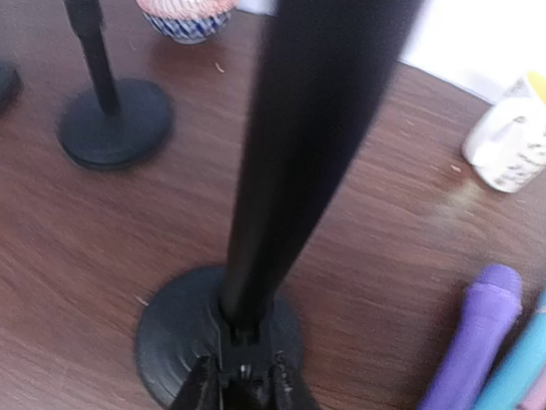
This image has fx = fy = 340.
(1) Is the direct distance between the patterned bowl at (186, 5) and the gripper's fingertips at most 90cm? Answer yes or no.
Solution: yes
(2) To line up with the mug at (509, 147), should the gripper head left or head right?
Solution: right
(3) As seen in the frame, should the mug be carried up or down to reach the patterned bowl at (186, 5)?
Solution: up
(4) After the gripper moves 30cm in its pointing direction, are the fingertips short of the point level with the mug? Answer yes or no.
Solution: no
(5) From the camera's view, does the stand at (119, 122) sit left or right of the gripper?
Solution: left
